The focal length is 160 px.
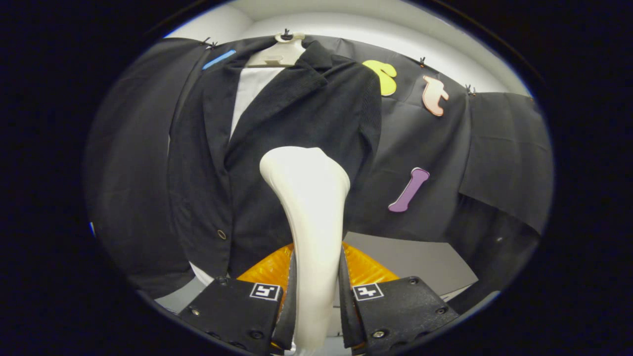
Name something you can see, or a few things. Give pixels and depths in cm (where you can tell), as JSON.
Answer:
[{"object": "small button", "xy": [221, 234], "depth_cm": 23.9}, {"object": "white shirt", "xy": [247, 94], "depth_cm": 20.5}, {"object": "white garment steamer", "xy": [309, 207], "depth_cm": 12.4}, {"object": "pale hanger", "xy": [277, 54]}, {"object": "black jacket", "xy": [277, 128], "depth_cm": 20.8}]

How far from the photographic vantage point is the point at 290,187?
0.421 ft

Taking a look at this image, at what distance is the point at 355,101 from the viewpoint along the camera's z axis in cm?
21.1

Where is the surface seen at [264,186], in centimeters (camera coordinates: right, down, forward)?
(-8.1, 0.3, 22.5)

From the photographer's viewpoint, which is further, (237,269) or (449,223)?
(449,223)

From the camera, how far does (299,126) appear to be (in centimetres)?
20.9

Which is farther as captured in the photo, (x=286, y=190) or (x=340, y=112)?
(x=340, y=112)

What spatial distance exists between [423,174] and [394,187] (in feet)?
0.608

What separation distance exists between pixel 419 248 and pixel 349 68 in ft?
2.009

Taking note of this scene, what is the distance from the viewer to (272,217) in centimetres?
23.3

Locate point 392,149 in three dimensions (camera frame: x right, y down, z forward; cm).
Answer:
(31.4, -17.7, 64.1)

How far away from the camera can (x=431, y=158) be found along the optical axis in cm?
67.0

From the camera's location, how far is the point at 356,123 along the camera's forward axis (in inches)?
8.43

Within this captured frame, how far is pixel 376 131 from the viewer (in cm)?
22.1

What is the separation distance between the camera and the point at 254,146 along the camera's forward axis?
8.30 inches

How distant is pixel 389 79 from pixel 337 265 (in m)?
0.833

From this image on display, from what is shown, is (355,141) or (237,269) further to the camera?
(237,269)

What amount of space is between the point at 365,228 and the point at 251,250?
26.07 inches
